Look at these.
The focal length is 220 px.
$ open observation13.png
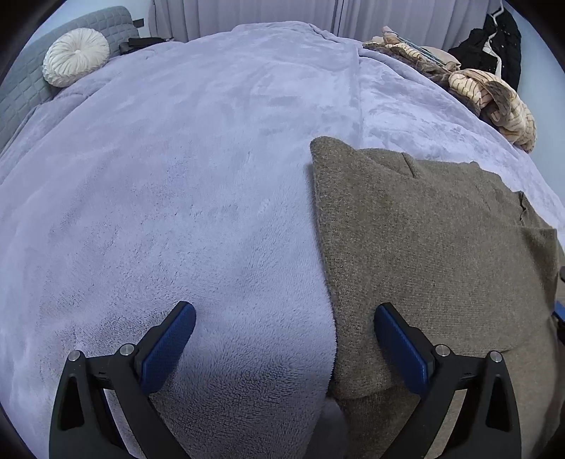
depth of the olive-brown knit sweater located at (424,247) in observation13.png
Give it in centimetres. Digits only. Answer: 10.8
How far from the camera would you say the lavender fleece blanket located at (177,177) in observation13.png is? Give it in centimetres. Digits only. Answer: 13.9
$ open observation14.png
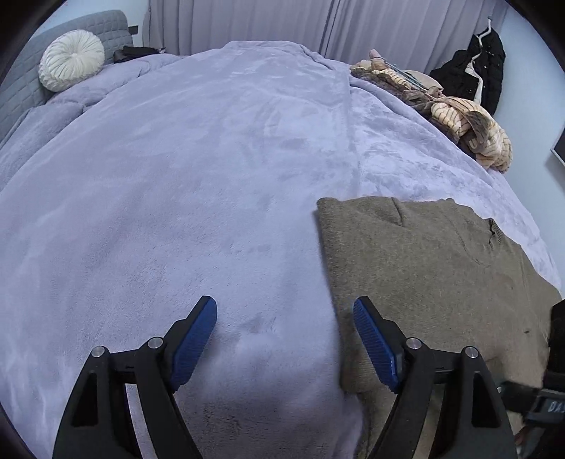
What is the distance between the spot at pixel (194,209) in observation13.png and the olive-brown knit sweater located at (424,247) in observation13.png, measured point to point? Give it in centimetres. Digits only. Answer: 14.3
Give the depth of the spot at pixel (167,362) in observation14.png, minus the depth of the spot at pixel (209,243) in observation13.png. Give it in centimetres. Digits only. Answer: -6.0
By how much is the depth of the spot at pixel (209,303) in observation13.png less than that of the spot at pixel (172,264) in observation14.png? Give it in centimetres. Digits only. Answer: 4.0
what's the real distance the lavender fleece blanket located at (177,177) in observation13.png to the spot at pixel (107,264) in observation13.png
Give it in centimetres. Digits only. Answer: 7.8
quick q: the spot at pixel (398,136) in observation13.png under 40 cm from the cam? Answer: yes
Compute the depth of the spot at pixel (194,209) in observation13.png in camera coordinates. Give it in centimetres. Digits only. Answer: 13.1
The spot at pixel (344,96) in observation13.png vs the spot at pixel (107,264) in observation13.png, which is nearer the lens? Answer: spot at pixel (107,264) in observation13.png
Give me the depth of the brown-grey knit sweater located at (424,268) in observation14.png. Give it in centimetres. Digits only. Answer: 16.8
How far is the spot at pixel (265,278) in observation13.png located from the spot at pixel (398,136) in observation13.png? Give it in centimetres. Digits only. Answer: 20.5
